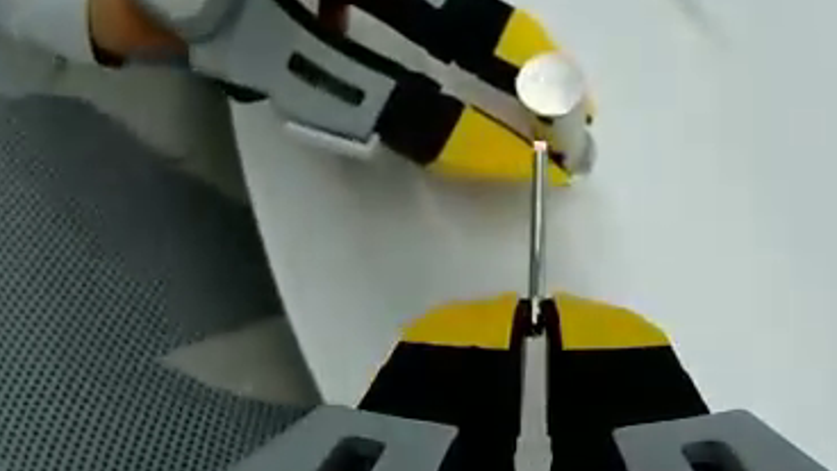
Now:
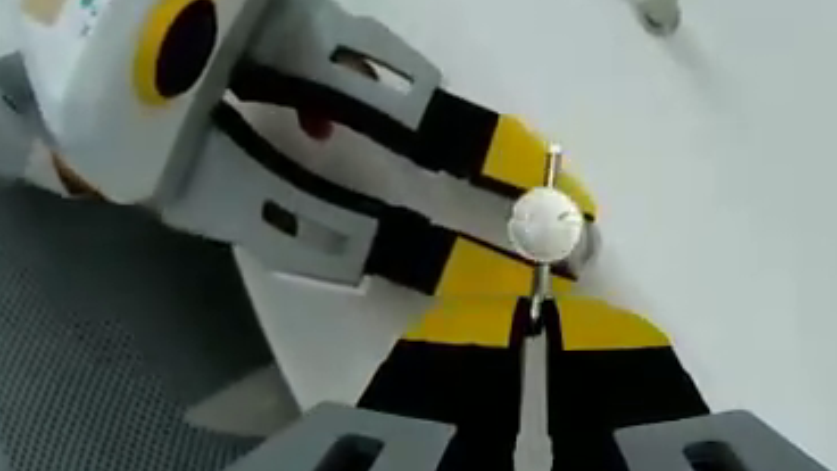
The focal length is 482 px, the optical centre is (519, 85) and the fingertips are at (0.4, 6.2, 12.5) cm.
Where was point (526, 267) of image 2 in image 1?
[526, 148]
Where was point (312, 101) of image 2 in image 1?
out of view
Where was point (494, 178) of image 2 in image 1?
[504, 60]
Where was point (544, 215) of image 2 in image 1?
[553, 76]
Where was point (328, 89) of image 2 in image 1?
out of view
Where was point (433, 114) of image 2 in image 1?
out of view
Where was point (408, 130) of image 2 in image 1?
[432, 8]
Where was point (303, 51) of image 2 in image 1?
out of view
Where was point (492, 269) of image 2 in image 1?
[494, 143]
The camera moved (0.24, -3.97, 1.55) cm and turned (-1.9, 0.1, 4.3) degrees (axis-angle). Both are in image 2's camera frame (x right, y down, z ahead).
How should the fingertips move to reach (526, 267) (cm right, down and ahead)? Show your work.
In image 1: (526, 148)
Lens distortion: small
Without the rotation = (526, 148) rotated by (1.9, -0.1, -4.3) degrees = (529, 131)
Disparity in y = 131 - 267 = -136 px
Pixels from centre = 131 - 85 = 46 px
Depth = (focal length * move down - pixels from centre * move ahead) / disparity = (482 * (-3.97) - 46 * 1.55) / (-136) = (-1913.54 - 71.3) / (-136) = -1984.84 / (-136) = 14.6 cm
Right of the camera ≈ 0.2 cm
Down from the camera ≈ 5.8 cm
From the fingertips = (right, down, depth) - fingertips = (0.2, 5.8, 14.6) - (0.4, 6.2, 12.5) = (-0.2, -0.4, 2.1) cm
If I closed now, would that point be between the fingertips? no
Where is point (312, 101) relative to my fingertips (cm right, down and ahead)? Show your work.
In image 1: out of view, so can't triangulate
Depth by eye ≈ 13.5 cm
Right of the camera ≈ -6.2 cm
Down from the camera ≈ 0.5 cm
From the fingertips = (right, down, depth) - fingertips = (-6.2, 0.5, 13.5) - (0.4, 6.2, 12.5) = (-6.6, -5.7, 1.0) cm
If I closed now, would that point be between the fingertips? no
